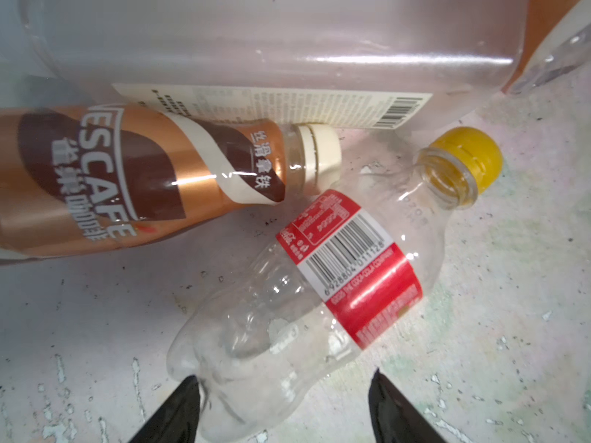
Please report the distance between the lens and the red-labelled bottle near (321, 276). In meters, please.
0.093
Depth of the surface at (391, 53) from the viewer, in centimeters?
9.6
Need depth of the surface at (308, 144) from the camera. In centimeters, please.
11.6
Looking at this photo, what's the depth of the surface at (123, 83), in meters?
0.097
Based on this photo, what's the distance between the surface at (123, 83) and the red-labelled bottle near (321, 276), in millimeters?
103
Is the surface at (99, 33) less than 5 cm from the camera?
no
